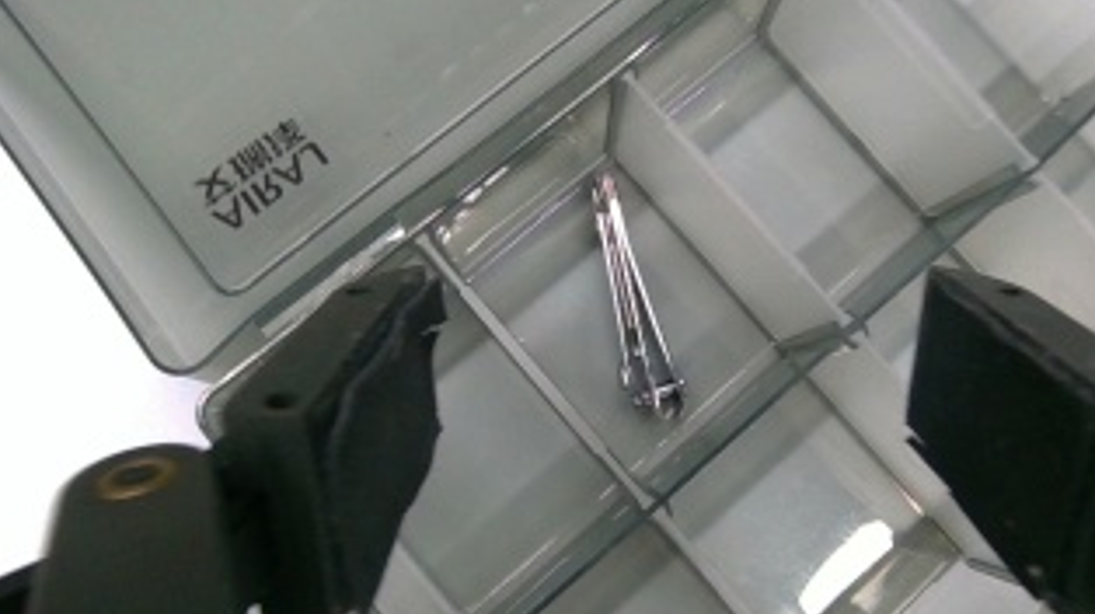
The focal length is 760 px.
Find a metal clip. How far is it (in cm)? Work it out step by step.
Position in the image: (650, 382)
Edges: (593, 208), (663, 416)
Size in pixels = √((663 − 593)² + (416 − 208)²) = 219 px
Actual size ≈ 5.1 cm
Depth = focal length × actual size / size in pixels = 760 × 5.1 / 219 = 17.7 cm
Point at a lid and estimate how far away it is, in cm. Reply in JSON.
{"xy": [235, 64], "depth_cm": 16.3}
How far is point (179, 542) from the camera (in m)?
0.062
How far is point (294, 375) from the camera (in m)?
0.078
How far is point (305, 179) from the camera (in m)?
0.156
